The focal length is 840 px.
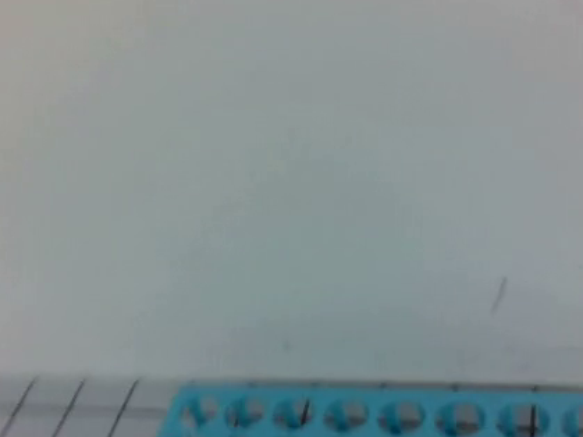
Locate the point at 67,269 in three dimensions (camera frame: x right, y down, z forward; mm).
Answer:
(-143, 32, 527)

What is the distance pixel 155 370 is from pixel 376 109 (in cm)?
26.4

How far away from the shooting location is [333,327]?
1.615 ft

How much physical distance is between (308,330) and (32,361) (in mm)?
223

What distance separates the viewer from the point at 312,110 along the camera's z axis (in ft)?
1.346

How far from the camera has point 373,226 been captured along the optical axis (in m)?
0.441

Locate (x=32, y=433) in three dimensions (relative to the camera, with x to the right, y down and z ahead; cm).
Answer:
(-18.2, 15.2, 57.6)

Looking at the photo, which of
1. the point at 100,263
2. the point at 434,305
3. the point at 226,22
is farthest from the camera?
the point at 100,263

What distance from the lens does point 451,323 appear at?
0.465 m

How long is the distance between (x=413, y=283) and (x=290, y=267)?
0.069 m

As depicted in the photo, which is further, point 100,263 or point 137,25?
point 100,263

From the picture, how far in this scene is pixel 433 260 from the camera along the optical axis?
1.456ft

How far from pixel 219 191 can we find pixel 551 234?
170 mm

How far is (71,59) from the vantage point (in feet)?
1.420

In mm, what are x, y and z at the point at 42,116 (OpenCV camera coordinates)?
(-137, -56, 459)

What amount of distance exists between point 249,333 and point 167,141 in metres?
0.138

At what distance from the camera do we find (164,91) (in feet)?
1.403

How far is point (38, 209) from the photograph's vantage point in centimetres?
50.3

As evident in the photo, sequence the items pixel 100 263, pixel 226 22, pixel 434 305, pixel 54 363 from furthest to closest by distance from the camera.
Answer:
1. pixel 54 363
2. pixel 100 263
3. pixel 434 305
4. pixel 226 22

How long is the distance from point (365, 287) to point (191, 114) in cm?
13.4

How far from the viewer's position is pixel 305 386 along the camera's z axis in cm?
53.7

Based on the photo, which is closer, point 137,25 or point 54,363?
point 137,25

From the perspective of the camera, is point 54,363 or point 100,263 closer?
point 100,263
